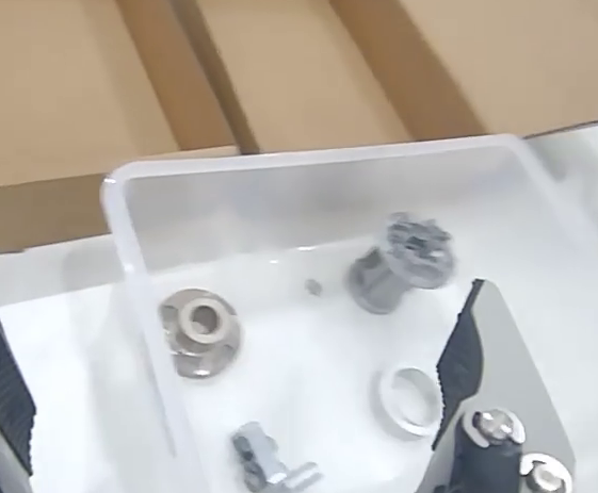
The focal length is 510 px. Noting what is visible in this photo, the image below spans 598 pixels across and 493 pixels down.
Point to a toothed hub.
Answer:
[404,261]

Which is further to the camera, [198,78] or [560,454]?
[198,78]

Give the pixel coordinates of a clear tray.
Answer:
[127, 209]

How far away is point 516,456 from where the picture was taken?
85mm

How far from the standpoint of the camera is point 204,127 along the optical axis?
1.125 ft

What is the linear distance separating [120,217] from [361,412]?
0.203 meters

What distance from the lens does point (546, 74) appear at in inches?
19.80

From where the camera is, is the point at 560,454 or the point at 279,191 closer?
the point at 560,454

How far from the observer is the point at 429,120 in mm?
485

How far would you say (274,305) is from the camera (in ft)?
1.157

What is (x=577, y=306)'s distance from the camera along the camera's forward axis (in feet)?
1.210

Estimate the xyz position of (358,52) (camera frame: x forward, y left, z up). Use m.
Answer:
(0.543, -0.059, 0.197)

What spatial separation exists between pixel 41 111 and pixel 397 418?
32.6 cm

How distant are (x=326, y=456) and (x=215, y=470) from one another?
0.071 meters

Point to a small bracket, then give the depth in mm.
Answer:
(271, 462), 276 mm

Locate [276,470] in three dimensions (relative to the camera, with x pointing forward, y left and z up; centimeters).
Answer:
(27.6, 1.1, -12.2)

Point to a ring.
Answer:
[407,397]

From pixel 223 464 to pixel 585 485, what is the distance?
263 mm

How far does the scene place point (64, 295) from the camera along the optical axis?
11.57 inches

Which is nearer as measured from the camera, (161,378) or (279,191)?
(161,378)

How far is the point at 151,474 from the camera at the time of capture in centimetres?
26.2

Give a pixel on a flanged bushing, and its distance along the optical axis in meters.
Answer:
(195, 326), 0.310 meters
